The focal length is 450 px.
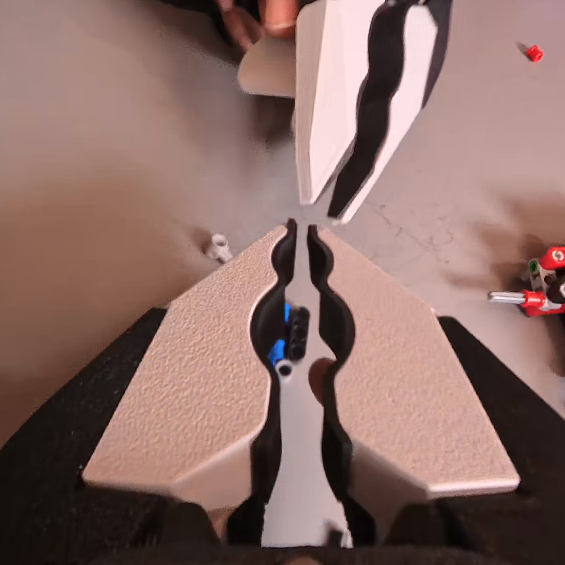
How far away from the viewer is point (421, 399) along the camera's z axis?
0.075m

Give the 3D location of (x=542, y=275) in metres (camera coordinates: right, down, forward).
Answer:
(0.115, -0.003, 0.193)

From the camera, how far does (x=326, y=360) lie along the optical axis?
18.8 cm

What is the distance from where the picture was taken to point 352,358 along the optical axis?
3.32 inches

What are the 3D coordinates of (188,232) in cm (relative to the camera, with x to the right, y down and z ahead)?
(-4.2, -2.3, 20.9)

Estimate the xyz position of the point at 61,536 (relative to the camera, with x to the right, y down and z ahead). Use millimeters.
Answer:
(-28, 32, 60)

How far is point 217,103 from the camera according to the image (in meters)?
0.244

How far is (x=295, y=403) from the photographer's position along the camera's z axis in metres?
0.180

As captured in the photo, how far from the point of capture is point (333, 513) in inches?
6.51

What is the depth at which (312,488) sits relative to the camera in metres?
0.168

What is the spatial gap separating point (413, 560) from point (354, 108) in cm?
13.4

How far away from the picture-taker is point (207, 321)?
0.094m

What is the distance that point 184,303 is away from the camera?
0.326ft
